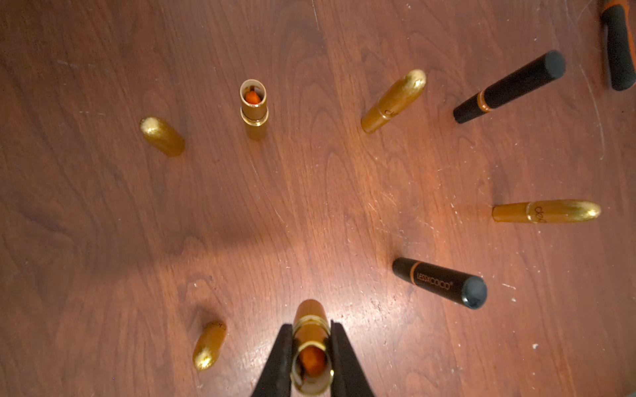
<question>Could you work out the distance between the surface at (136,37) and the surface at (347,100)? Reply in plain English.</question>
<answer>Straight-line distance, the surface at (136,37) to the surface at (347,100): 18.2 cm.</answer>
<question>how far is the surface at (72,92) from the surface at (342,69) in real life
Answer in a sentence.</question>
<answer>The actual distance between the surface at (342,69) and the surface at (72,92) is close to 22.1 cm.</answer>
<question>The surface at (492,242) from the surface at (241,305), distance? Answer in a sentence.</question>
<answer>The distance separating the surface at (492,242) and the surface at (241,305) is roughly 26.3 cm.</answer>
